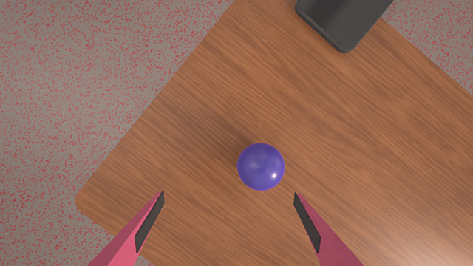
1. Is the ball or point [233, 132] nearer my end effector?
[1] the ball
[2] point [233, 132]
[1] the ball
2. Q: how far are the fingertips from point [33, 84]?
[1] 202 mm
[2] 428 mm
[1] 202 mm
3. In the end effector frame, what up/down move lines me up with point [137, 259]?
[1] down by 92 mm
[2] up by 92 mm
[1] down by 92 mm
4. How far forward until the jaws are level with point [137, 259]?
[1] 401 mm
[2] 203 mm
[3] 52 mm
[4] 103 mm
[3] 52 mm
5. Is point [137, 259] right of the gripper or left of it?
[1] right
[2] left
[2] left
